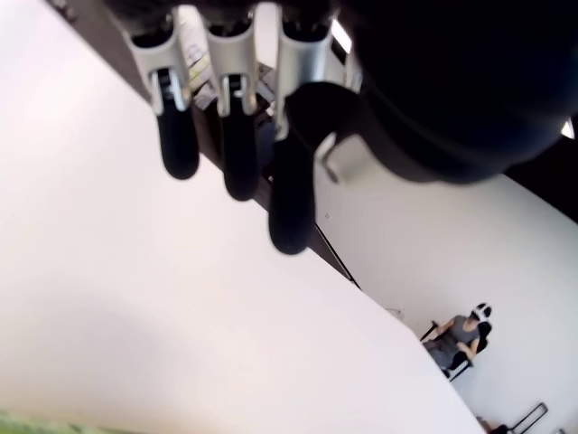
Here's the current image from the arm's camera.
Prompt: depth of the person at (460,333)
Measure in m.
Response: 2.72

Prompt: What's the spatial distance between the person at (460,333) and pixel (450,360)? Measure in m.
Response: 0.24

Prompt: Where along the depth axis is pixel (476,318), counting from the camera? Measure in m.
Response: 2.70

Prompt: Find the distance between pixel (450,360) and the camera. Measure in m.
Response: 2.72

